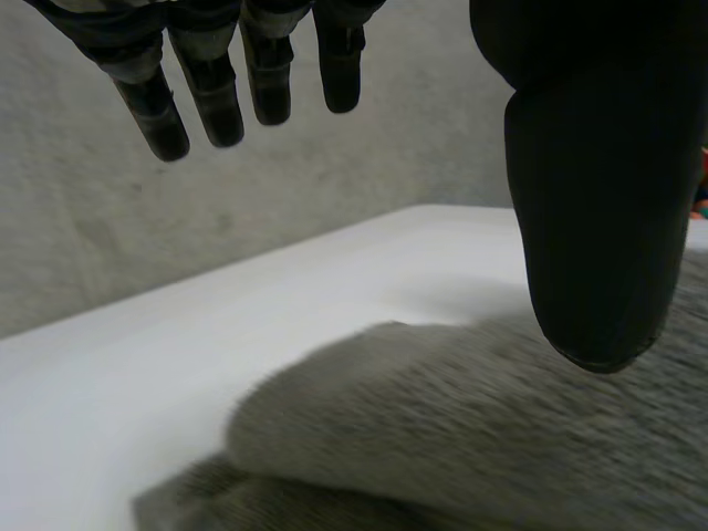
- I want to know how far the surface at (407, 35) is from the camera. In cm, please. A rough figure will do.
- About 87 cm.
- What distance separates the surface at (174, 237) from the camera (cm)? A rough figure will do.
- About 66 cm.
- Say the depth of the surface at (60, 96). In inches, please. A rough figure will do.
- About 22 in.
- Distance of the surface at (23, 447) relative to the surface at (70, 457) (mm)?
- About 51 mm.
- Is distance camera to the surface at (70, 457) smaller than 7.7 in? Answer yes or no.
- No.
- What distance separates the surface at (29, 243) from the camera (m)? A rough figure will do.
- About 0.55 m.
